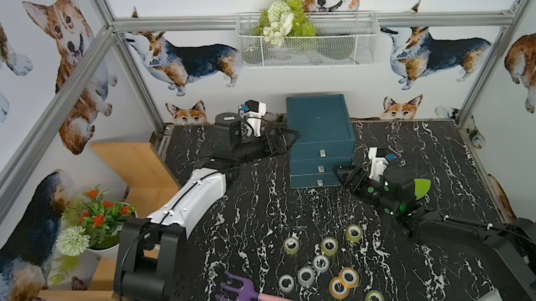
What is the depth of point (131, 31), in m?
0.972
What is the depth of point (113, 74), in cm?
96.9
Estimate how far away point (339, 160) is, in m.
0.956
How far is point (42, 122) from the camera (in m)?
0.673
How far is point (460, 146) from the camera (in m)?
1.175
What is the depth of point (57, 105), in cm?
70.6
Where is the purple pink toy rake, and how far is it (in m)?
(245, 294), 0.838 m
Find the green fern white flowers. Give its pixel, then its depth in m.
(281, 20), 0.808 m
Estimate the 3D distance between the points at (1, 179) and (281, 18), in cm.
67.0
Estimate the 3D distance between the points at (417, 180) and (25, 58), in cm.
108.5
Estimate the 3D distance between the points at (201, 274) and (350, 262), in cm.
41.3
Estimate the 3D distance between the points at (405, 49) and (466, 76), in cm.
27.1
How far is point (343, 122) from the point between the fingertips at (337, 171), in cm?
15.5
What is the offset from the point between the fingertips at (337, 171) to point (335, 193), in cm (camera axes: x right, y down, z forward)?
1.1, 8.3, 16.3
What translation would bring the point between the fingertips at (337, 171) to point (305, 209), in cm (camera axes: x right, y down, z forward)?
-8.8, 13.0, 12.4
